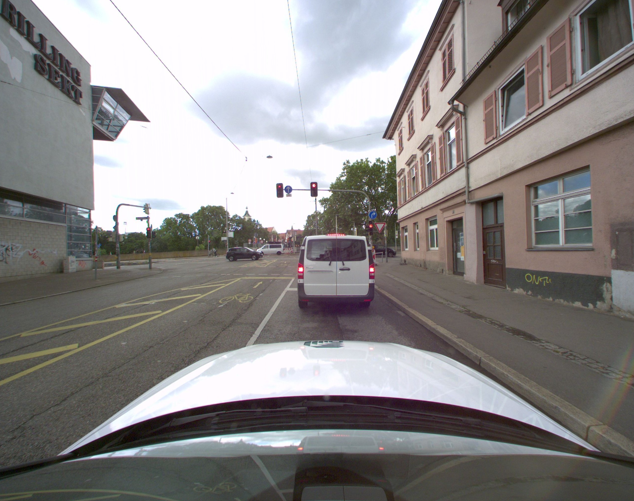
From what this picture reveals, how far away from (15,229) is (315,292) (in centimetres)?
1880

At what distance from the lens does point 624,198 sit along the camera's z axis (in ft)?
14.8

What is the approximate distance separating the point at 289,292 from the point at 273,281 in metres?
2.81

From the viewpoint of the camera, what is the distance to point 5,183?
12140 millimetres

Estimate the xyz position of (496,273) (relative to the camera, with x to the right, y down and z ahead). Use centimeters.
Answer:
(628, 79, 833)

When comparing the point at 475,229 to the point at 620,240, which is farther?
the point at 475,229

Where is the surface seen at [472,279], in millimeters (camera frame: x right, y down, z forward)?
(5961, 1095, 9120)

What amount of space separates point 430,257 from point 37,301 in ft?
54.9

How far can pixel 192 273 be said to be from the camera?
1496cm

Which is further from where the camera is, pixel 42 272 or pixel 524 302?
pixel 42 272

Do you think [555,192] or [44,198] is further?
[44,198]

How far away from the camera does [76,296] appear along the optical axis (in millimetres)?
8869

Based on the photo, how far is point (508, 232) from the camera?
741cm

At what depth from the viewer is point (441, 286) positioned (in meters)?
8.74

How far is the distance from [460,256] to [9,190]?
22363mm

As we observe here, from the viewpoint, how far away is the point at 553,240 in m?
6.17

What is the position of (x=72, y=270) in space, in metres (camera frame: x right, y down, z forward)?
(-16.94, 1.37, 16.93)

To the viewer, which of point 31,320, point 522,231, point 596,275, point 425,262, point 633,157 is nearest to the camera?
point 633,157

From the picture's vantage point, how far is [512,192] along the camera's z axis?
23.6ft

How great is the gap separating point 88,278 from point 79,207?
6693mm

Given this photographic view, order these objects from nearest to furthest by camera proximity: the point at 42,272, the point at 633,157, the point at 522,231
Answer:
the point at 633,157
the point at 522,231
the point at 42,272

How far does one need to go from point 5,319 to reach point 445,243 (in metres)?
14.8

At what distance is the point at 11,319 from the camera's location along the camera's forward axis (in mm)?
5720
